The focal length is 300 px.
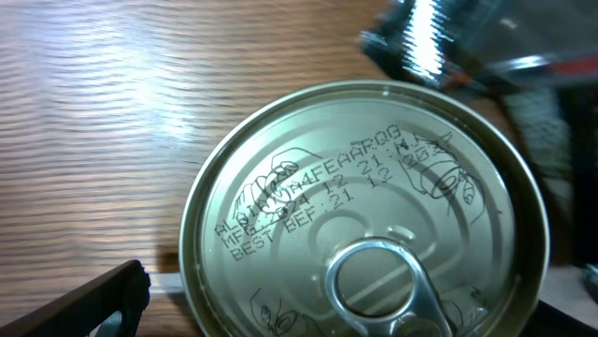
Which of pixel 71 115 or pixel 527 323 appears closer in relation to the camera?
pixel 527 323

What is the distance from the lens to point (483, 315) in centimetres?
7.5

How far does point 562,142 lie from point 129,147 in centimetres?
12.9

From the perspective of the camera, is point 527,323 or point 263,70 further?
point 263,70

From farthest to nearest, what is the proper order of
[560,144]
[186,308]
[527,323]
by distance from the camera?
[186,308] → [560,144] → [527,323]

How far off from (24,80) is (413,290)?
127 mm

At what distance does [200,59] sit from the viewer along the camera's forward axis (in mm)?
88

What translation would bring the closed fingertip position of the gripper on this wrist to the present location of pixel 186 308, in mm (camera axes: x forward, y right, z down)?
(12, -39, 16)

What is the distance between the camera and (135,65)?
0.09 meters

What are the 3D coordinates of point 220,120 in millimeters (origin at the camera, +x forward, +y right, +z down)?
(92, -24, -15)

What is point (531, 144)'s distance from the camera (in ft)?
0.28

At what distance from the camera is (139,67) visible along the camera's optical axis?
0.295 ft

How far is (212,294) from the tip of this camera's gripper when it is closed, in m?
0.03

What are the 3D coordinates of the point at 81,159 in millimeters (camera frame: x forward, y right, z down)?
(97, -70, -3)

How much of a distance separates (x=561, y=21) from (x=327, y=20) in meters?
0.06

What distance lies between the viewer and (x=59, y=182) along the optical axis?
9.9 cm

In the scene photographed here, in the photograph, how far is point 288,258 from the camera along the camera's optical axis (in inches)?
2.96

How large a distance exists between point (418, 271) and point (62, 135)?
112mm

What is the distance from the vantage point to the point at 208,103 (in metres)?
0.09

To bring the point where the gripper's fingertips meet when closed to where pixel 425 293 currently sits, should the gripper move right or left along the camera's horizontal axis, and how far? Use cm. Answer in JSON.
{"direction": "right", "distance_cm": 3.1}

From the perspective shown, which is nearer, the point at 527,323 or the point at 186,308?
the point at 527,323

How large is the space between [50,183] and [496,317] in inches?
5.38

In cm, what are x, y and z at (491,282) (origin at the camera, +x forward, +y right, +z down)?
(7.4, 4.7, 2.8)

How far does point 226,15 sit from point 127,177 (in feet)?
0.19

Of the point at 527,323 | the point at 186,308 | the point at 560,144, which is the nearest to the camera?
the point at 527,323

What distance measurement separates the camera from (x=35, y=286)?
4.27 inches
